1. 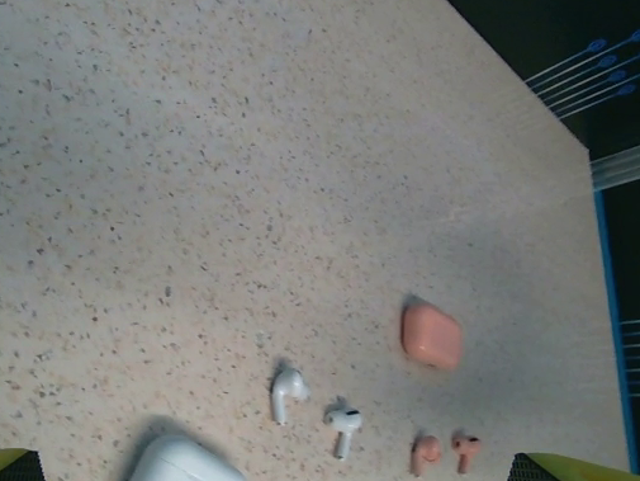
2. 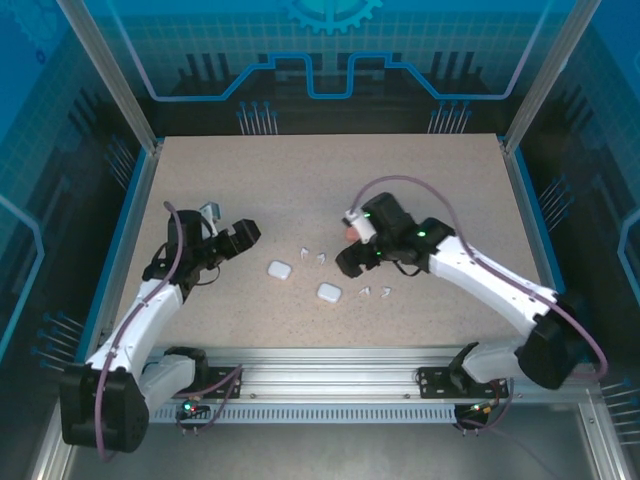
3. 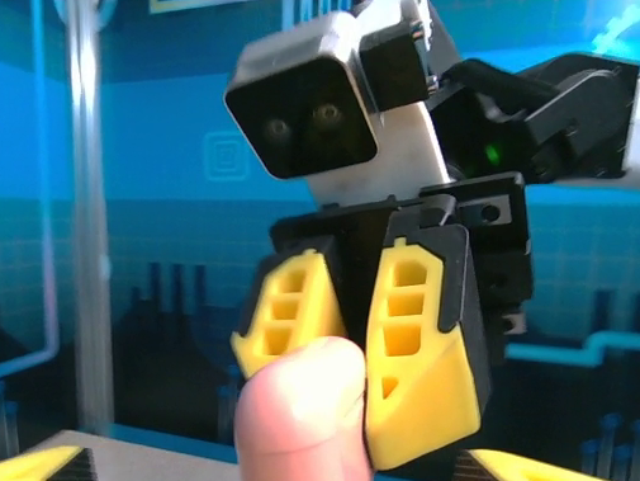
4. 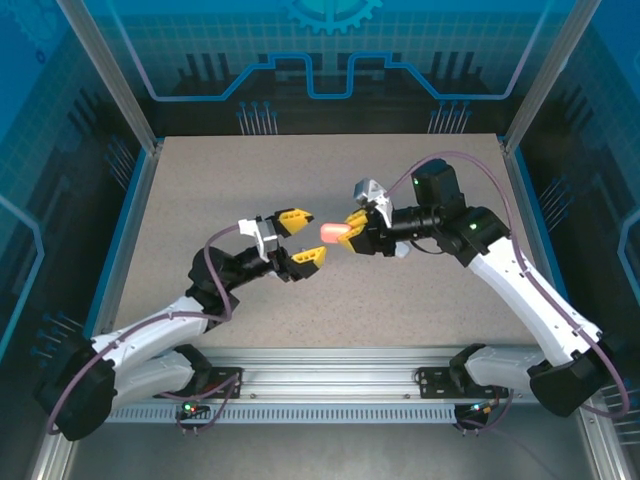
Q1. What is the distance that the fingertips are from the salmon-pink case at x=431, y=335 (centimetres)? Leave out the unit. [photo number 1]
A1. 30.0

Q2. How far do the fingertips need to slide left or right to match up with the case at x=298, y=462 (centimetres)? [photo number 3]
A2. 0.5 to the right

